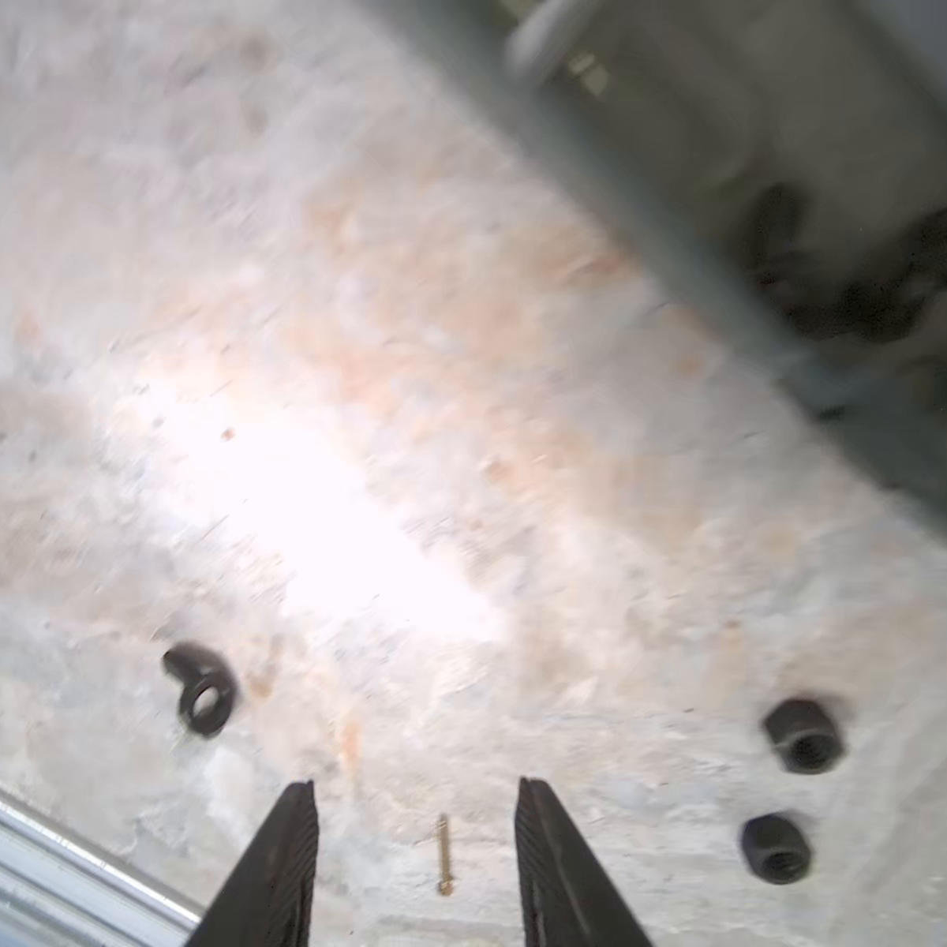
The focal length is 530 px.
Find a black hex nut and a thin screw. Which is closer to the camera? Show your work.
Black hex nut: pixel (801, 728), depth ≈ 17.6 cm
Thin screw: pixel (443, 833), depth ≈ 23.0 cm
Compare the depths: 17.6 < 23.0
Closer: black hex nut
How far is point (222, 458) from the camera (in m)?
0.176
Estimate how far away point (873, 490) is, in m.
0.156
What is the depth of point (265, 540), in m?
0.186
